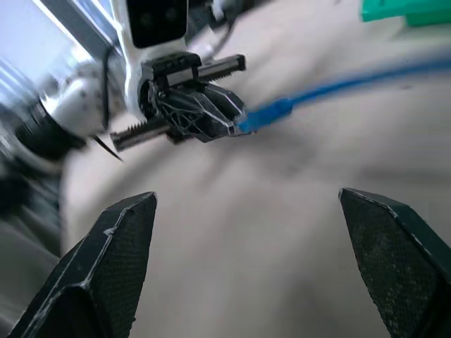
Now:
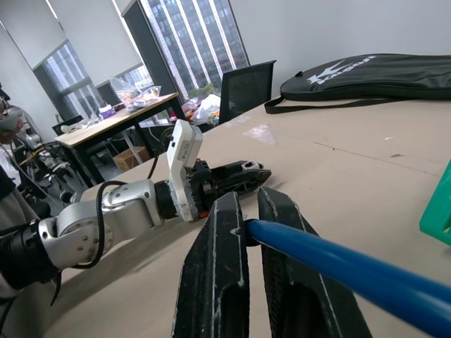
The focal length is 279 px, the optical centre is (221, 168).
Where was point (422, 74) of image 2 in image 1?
out of view
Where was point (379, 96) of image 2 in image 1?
out of view
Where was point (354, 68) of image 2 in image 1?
out of view
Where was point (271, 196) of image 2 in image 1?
on the gripper
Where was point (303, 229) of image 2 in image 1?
on the gripper
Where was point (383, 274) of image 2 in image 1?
on the gripper
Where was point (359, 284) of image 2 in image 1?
on the gripper
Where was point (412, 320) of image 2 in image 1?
on the gripper
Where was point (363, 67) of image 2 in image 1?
out of view
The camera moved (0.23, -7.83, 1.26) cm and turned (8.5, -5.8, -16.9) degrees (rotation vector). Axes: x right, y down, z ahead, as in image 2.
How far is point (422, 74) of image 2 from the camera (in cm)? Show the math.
Same point in image 1: out of view, so can't triangulate
Depth ≈ 40.9 cm
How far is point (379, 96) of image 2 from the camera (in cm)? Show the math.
Same point in image 1: out of view, so can't triangulate
Depth ≈ 46.1 cm
